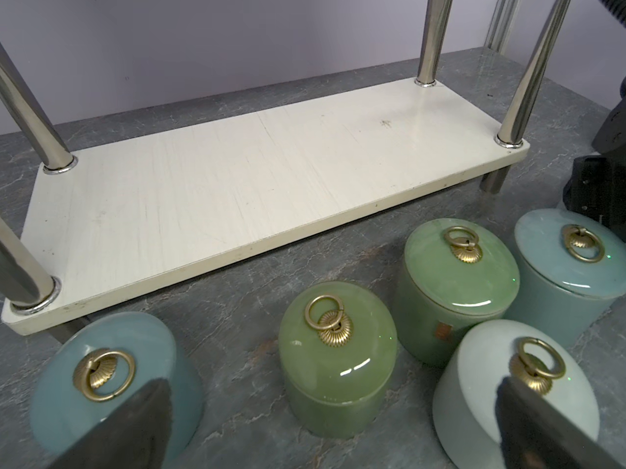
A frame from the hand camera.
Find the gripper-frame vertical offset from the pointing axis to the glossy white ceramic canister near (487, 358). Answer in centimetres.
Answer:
7.4cm down.
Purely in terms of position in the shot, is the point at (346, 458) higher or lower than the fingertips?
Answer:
Lower.
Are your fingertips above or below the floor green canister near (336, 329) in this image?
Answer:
Below.
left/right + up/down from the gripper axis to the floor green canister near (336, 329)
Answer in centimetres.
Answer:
0.7cm right and 6.1cm down.
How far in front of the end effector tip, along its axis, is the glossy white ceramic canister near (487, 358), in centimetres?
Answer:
7.5cm.
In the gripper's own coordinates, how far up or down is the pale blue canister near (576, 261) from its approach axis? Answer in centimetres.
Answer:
5.4cm down.
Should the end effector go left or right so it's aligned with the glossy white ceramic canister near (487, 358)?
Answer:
Right.
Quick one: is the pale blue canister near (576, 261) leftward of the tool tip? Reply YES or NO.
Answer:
NO.
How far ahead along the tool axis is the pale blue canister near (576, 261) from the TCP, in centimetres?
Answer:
13.9cm.
